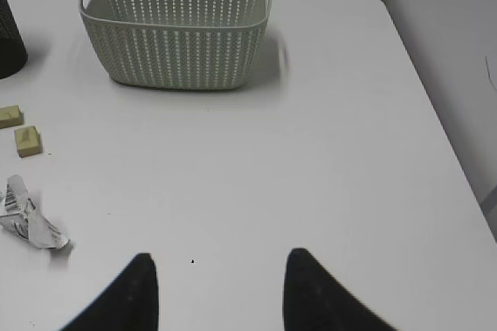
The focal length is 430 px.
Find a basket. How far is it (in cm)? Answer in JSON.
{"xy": [164, 44], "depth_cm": 45.0}
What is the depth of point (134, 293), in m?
0.093
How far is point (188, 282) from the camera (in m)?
0.360
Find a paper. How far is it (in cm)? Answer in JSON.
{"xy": [22, 220], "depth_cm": 38.7}
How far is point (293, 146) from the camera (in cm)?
45.9
